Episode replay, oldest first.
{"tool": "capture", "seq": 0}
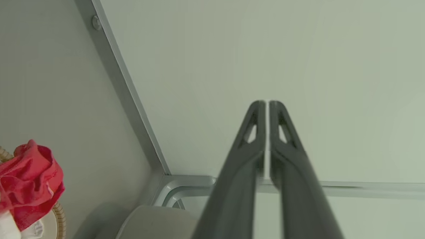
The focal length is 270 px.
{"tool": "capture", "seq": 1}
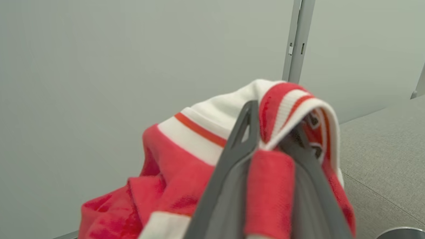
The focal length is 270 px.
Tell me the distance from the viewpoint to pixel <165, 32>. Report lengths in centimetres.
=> 56.3 centimetres
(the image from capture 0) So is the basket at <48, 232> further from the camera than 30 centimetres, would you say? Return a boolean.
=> True
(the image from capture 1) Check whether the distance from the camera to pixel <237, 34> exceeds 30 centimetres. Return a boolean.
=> True
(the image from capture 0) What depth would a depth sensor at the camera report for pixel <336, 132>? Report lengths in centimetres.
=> 69.5 centimetres
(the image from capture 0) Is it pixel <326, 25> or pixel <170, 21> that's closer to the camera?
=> Pixel <326, 25>
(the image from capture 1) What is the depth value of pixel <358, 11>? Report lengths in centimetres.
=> 81.1 centimetres
